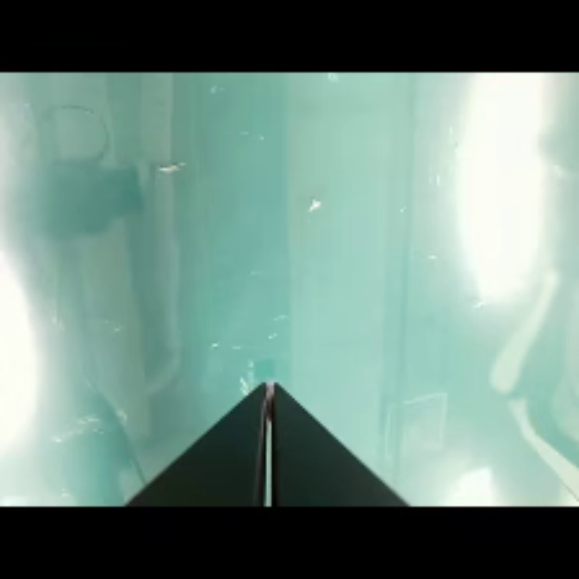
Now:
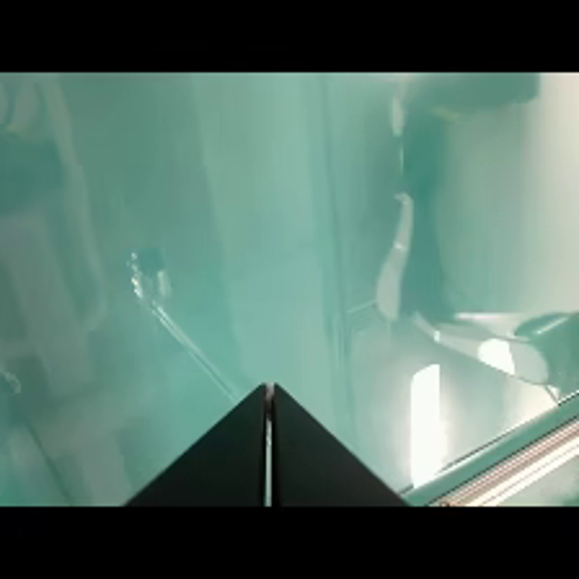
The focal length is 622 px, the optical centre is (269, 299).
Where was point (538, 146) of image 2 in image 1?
out of view
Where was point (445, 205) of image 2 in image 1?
out of view
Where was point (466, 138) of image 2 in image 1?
out of view
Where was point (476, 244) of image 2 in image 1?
out of view
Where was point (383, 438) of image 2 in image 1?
out of view
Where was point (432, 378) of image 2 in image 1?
out of view
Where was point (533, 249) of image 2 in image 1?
out of view
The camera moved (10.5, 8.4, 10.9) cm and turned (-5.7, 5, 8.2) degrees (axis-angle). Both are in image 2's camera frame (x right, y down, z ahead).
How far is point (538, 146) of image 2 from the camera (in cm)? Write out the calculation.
In image 1: out of view, so can't triangulate
Estimated depth ≈ 41.3 cm
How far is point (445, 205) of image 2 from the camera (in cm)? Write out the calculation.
In image 1: out of view, so can't triangulate
Estimated depth ≈ 39.3 cm
